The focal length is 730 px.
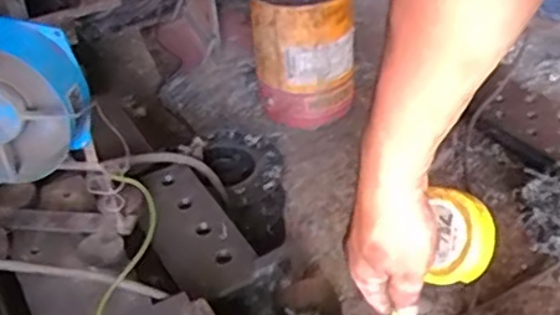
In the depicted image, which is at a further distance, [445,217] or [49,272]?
[49,272]

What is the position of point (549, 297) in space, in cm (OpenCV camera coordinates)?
(52.7, 27.2, 144.8)

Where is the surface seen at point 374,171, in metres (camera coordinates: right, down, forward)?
(0.068, 0.010, 0.529)

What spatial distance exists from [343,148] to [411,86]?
53.07 inches

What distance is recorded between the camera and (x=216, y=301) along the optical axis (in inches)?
42.01

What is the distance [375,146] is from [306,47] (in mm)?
1267

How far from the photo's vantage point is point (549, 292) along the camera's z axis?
4.780 ft

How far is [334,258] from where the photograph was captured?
1.583 meters

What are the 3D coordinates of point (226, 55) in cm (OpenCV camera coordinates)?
(-15.9, -30.6, 216.4)

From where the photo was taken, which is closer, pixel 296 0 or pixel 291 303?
pixel 291 303

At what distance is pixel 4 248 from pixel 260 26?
95.6 centimetres

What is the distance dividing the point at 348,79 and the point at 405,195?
4.560 feet

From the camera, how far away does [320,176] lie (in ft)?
5.784

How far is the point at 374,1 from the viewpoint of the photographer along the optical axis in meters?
2.528

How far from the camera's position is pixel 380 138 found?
518 mm

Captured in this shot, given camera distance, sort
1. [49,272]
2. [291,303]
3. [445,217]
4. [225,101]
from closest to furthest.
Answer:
[445,217]
[49,272]
[291,303]
[225,101]

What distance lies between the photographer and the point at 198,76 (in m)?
2.112

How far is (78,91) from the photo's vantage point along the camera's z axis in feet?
2.937

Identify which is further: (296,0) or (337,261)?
(296,0)

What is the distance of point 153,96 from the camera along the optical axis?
1989 millimetres

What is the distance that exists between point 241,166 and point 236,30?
839 millimetres

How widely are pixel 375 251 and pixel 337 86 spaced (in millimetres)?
1367

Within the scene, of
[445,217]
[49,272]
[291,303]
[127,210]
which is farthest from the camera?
[291,303]
